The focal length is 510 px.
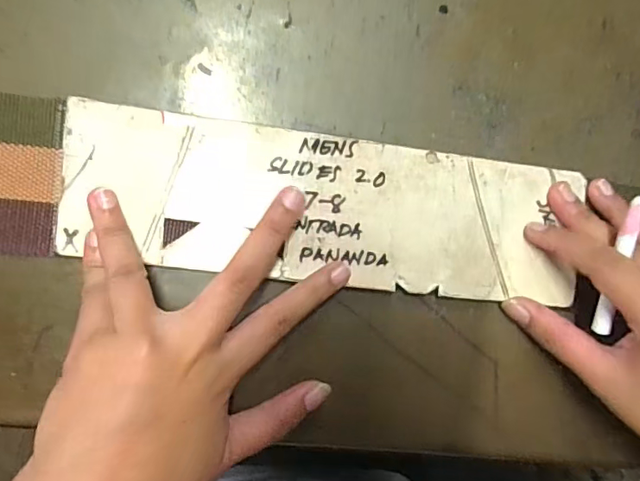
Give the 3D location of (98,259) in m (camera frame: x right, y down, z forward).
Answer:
(-0.103, 0.009, 0.236)

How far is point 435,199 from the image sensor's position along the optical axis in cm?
27.1

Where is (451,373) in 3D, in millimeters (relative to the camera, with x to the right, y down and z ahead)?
(73, 74, 282)

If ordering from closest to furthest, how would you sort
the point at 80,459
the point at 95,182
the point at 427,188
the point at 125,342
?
the point at 80,459 → the point at 125,342 → the point at 95,182 → the point at 427,188

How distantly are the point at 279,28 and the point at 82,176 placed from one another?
12.2 cm

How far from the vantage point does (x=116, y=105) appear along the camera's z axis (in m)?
0.244

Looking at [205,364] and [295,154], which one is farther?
[295,154]

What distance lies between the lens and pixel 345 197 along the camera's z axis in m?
0.263

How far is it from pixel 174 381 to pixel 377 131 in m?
0.158

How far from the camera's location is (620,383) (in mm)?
250

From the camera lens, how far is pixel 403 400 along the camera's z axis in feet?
0.918

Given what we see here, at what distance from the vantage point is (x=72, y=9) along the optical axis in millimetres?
244

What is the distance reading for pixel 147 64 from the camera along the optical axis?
0.818 ft

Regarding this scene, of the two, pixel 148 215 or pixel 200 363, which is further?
pixel 148 215

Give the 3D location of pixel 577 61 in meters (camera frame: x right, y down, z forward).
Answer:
(0.145, -0.101, 0.287)

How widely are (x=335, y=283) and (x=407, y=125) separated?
93mm

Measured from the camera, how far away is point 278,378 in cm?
26.6

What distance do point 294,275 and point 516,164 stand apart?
0.136 meters

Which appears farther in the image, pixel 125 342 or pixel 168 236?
pixel 168 236

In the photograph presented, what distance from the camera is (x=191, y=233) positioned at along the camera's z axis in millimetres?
253

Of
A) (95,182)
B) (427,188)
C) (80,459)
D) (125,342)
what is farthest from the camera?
(427,188)

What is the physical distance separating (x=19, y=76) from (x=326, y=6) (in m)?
0.154

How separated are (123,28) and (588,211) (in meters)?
0.257
